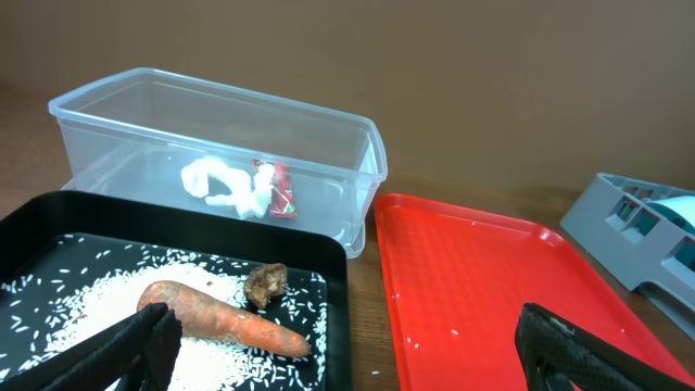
What's the z-distance of the spot at pixel <328, 197> from the camera, in mm? Roughly is fine. Answer in JSON.
Answer:
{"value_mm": 352}
What's nearer the camera in this picture, the spot at pixel <430, 71> or the spot at pixel <406, 357>? Answer in JSON.
Answer:
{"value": "spot at pixel <406, 357>"}
Could you figure out which of the spot at pixel <604, 214> and the spot at pixel <330, 214> is farther away? Answer in JSON.
Answer:
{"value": "spot at pixel <604, 214>"}
